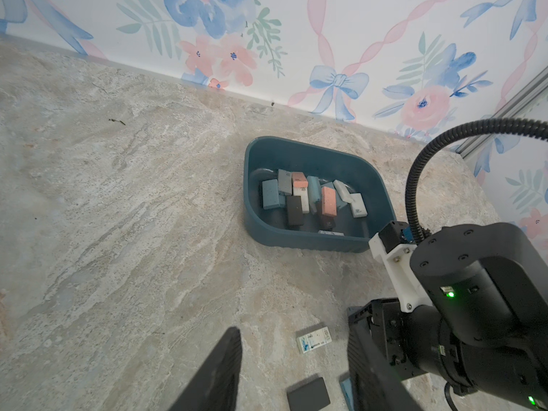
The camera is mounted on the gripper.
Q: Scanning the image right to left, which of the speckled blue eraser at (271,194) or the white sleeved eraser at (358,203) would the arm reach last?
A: The speckled blue eraser
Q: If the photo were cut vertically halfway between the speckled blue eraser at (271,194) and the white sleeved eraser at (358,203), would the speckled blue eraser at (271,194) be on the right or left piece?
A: Left
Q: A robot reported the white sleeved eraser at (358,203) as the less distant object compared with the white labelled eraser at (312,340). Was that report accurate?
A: No
